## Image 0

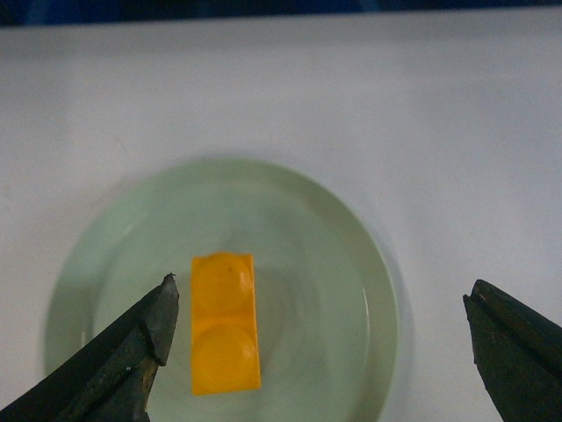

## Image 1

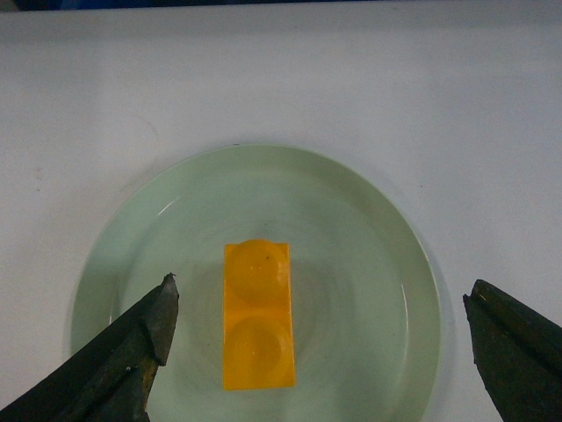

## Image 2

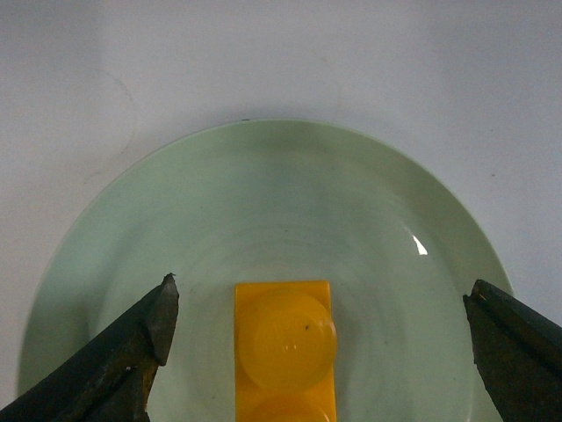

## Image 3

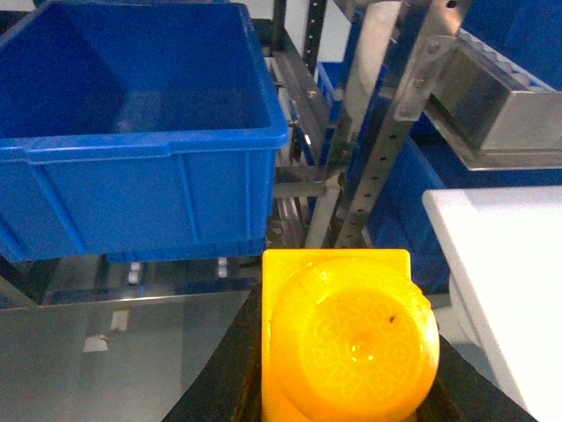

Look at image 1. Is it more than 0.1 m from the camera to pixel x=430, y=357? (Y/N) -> Y.
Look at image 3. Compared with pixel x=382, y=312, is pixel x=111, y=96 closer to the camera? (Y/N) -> N.
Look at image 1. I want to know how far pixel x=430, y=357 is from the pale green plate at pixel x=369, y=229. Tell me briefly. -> roughly 0.072 m
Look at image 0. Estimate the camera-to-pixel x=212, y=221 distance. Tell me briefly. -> Somewhere near 0.212 m.
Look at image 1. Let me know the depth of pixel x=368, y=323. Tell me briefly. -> Depth: 0.187 m.
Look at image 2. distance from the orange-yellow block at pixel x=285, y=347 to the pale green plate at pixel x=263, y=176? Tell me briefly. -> Estimated: 0.070 m.
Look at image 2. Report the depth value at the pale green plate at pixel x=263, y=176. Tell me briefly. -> It's roughly 0.150 m from the lens.
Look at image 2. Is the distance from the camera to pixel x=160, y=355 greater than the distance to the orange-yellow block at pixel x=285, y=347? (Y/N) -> N.
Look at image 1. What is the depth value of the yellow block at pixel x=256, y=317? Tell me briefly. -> It's about 0.137 m away.
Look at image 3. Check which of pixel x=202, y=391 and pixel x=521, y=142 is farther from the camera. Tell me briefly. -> Pixel x=521, y=142 is the more distant one.
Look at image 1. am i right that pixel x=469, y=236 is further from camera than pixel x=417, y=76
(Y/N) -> N.
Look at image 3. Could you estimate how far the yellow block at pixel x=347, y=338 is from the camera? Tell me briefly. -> Close to 0.063 m.
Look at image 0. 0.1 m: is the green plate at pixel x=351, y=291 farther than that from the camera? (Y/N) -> Y.
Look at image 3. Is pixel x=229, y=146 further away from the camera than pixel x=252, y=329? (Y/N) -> Y.
